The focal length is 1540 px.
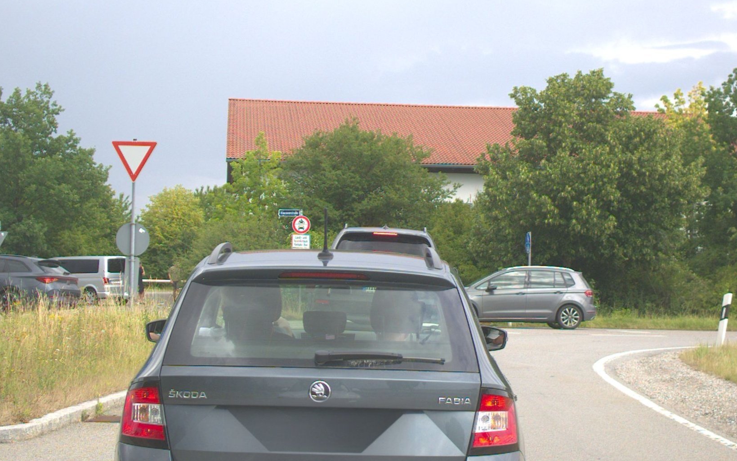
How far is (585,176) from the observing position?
49467 millimetres

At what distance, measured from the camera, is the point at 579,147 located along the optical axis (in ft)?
165

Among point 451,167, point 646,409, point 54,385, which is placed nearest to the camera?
point 54,385

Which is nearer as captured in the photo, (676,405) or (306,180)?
(676,405)

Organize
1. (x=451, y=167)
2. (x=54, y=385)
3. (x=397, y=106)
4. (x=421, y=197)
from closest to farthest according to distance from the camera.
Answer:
1. (x=54, y=385)
2. (x=421, y=197)
3. (x=451, y=167)
4. (x=397, y=106)

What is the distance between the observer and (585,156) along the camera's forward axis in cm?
4925

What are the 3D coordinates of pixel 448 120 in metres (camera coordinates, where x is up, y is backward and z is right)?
(5.33, -75.65, 3.93)

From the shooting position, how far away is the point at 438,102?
7991 cm

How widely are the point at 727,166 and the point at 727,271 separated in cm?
387

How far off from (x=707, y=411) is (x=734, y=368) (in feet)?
16.3

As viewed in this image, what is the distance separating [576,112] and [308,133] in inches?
895

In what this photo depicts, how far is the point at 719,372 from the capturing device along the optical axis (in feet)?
68.0

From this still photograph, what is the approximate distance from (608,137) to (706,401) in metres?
34.7

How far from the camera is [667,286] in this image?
2142 inches

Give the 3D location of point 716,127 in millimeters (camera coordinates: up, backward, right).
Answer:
(3806, -57578, 12968)

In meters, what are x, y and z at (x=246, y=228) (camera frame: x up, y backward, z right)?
(0.09, -56.13, -4.45)

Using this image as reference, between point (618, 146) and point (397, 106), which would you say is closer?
point (618, 146)

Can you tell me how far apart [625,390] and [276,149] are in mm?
44395

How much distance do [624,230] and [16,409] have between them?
38.6 metres

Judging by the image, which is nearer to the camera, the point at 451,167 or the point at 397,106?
the point at 451,167

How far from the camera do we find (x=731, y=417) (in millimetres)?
15453

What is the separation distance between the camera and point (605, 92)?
5184 centimetres

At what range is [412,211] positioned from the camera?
58.2 metres
